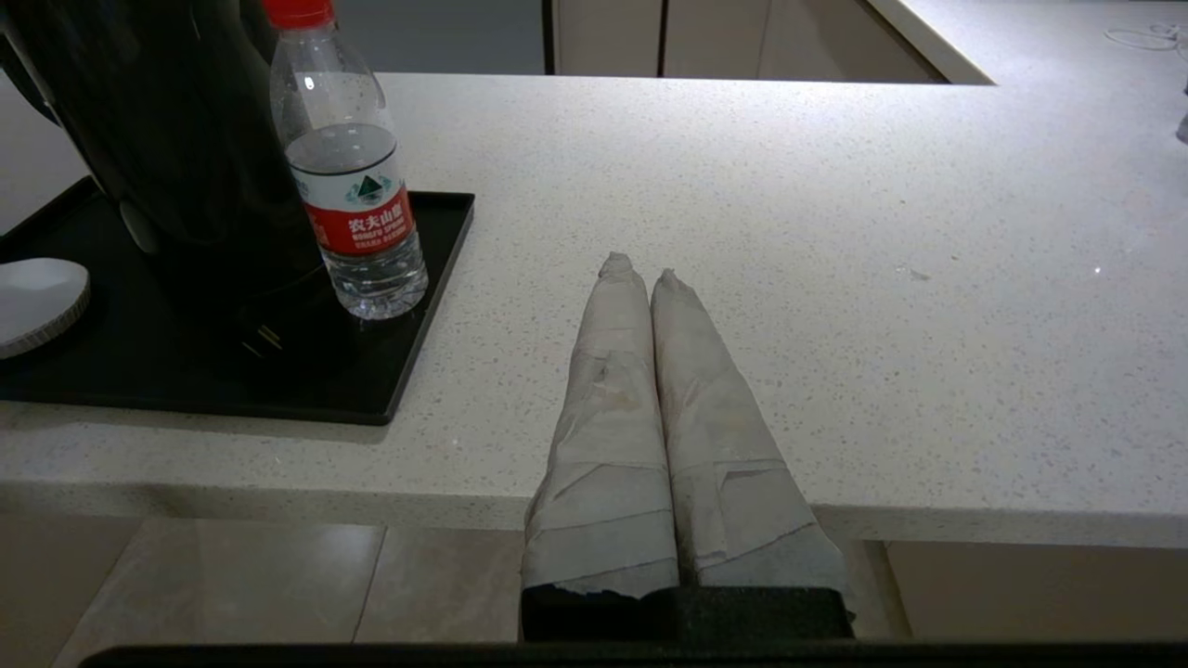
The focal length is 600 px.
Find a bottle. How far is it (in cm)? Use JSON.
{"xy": [331, 119], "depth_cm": 32.9}
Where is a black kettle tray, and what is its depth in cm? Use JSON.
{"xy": [117, 363], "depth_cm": 39.1}
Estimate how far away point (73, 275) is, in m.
0.43
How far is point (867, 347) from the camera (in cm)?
41.6
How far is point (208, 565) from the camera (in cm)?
112.2
